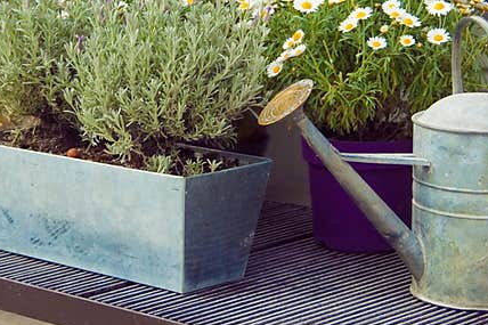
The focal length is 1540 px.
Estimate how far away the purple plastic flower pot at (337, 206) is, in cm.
242.6
